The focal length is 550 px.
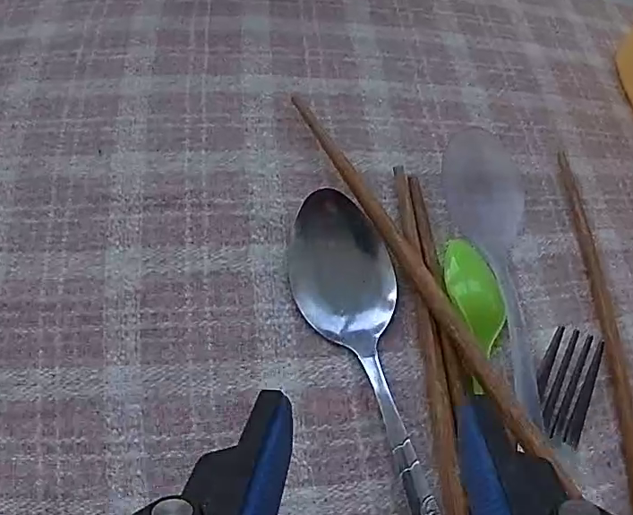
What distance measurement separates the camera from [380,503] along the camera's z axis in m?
0.152

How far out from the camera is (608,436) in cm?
17.4

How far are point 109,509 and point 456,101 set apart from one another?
0.684ft

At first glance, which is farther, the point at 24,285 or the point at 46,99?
the point at 46,99

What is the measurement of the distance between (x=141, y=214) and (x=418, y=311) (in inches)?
3.90

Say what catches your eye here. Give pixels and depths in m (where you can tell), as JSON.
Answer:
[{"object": "lime-green plastic spoon", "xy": [473, 291], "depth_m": 0.182}, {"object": "steel tablespoon", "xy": [346, 278], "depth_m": 0.181}, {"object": "clear plastic spoon", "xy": [484, 193]}, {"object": "dark metal fork", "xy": [569, 381], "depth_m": 0.172}]

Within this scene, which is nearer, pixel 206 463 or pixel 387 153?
pixel 206 463

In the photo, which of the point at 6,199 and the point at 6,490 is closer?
the point at 6,490

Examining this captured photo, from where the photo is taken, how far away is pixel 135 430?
150 mm

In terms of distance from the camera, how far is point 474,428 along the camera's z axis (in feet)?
0.333

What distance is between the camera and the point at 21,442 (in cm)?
14.1

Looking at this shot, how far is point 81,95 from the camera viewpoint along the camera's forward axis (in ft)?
0.652

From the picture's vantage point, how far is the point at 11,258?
0.542 ft

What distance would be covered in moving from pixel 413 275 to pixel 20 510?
0.145 meters

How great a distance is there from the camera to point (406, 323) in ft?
0.592

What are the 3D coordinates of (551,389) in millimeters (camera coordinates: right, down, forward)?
(79, 45, 171)

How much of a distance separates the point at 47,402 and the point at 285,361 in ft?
0.247

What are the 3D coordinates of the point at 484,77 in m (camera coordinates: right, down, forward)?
(0.079, -0.086, 0.244)
